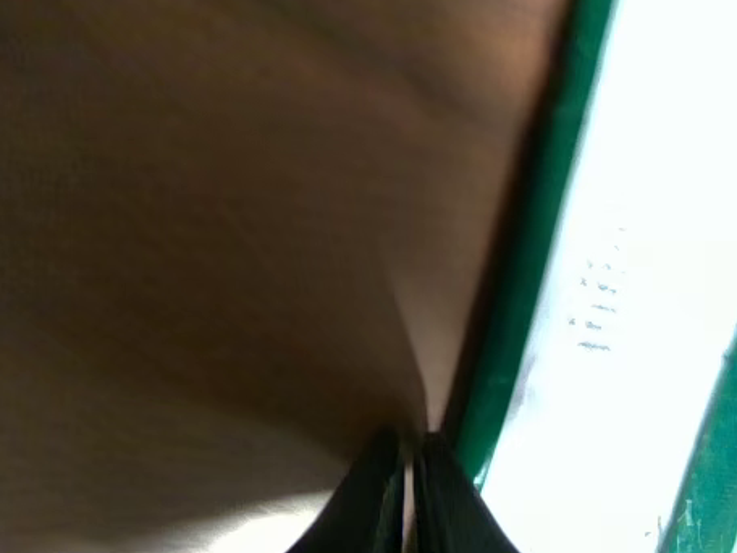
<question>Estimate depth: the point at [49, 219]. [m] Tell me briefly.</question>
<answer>Its depth is about 0.076 m.</answer>
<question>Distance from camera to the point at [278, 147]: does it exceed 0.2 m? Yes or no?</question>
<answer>no</answer>
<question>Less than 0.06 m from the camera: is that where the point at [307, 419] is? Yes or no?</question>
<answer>no</answer>
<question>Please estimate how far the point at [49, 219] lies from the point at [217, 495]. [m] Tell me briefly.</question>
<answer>Best guess: 0.052 m.</answer>
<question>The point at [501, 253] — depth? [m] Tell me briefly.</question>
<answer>0.100 m or so.</answer>
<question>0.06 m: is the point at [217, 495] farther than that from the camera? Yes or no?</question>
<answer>yes</answer>
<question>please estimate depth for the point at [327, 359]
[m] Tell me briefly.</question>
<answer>Maybe 0.093 m.</answer>
